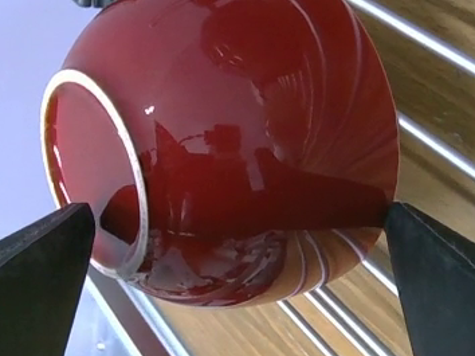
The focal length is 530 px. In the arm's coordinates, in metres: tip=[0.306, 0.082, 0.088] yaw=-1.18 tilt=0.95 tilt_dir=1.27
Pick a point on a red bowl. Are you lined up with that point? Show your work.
Red bowl: pixel (220, 124)
Spot straight below the gripper: (238, 217)
Gap right in the picture ~ 0.012 m, ignoring height (the point only appears left of the landing spot because of the viewpoint)
Gap up in the picture ~ 0.033 m
Picture right, in the arm's axes = (cos(yaw), sin(yaw)) = (cos(-1.18), sin(-1.18)) = (0.381, -0.925)
Picture up, in the arm's axes = (-sin(yaw), cos(yaw)) = (0.925, 0.381)
Move = gap right * picture right + gap up * picture up = 0.012 * (0.381, -0.925) + 0.033 * (0.925, 0.381) = (0.035, 0.001) m
Goal = tip + move = (0.306, 0.082) + (0.035, 0.001) = (0.341, 0.083) m
Distance to move = sqrt(0.035**2 + 0.001**2) = 0.035 m
Lined up (within 0.02 m)? 0.035 >= 0.02, so no
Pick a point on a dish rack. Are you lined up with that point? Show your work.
Dish rack: pixel (148, 340)
Spot straight below the gripper: (238, 217)
Gap right in the picture ~ -0.047 m
Gap up in the picture ~ -0.067 m
Picture right, in the arm's axes = (cos(yaw), sin(yaw)) = (cos(-1.18), sin(-1.18)) = (0.381, -0.925)
Picture up, in the arm's axes = (-sin(yaw), cos(yaw)) = (0.925, 0.381)
Move = gap right * picture right + gap up * picture up = -0.047 * (0.381, -0.925) + (-0.067) * (0.925, 0.381) = (-0.080, 0.018) m
Goal = tip + move = (0.306, 0.082) + (-0.080, 0.018) = (0.226, 0.100) m
Distance to move = sqrt((-0.080)**2 + 0.018**2) = 0.082 m
Lined up (within 0.02 m)? 0.082 >= 0.02, so no
